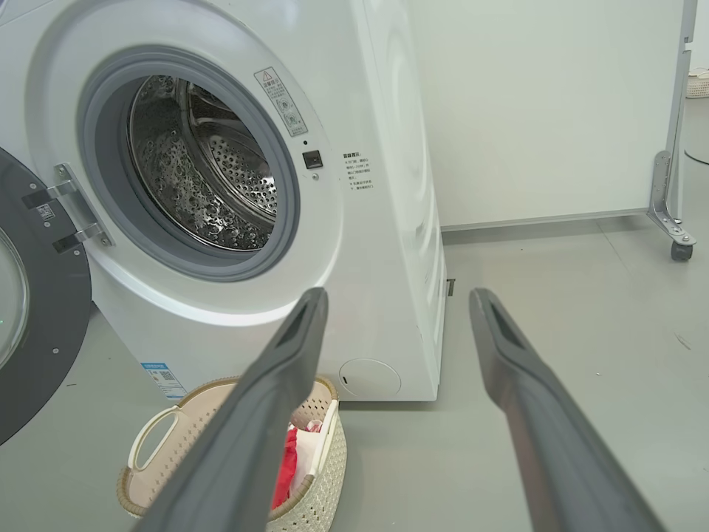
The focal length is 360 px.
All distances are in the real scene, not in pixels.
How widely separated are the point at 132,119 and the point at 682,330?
107.0 cm

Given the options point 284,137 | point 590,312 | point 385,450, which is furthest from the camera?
point 590,312

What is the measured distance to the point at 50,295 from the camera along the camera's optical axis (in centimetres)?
55.3

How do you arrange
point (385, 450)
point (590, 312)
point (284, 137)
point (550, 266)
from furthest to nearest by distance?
point (550, 266)
point (590, 312)
point (385, 450)
point (284, 137)

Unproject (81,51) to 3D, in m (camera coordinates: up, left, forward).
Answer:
(0.262, 0.333, 0.463)

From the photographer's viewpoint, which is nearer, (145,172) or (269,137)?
(269,137)

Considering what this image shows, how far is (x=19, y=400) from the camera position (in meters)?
0.513

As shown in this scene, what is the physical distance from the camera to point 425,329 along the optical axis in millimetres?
591

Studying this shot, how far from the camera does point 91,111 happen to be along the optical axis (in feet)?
1.663

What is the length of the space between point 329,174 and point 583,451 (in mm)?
463

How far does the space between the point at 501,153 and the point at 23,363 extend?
109.2 cm

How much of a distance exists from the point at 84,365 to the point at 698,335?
1.605 meters

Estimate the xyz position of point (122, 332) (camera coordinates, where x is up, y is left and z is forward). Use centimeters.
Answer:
(-13.2, 46.2, 73.0)

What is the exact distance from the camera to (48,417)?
94.0cm

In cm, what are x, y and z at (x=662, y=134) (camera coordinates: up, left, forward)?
(34.0, -78.9, 86.2)

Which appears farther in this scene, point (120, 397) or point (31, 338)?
point (120, 397)

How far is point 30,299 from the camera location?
52.6 cm

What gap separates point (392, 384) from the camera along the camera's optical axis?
63.6 centimetres

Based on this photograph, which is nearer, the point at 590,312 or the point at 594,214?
the point at 590,312

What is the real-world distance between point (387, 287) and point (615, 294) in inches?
24.54

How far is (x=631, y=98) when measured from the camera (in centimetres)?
84.4

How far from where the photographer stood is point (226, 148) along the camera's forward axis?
0.737 m

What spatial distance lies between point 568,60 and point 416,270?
0.711m
